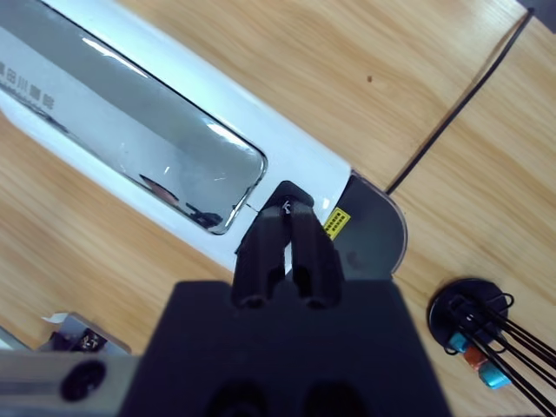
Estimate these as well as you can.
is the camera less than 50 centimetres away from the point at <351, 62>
Yes
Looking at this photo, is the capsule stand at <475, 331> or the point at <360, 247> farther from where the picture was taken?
The capsule stand at <475, 331>
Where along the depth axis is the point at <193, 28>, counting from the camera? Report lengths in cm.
~32.2 centimetres
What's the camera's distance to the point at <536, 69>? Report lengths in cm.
~31.3 centimetres
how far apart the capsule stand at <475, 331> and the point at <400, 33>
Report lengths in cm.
~38.4 centimetres
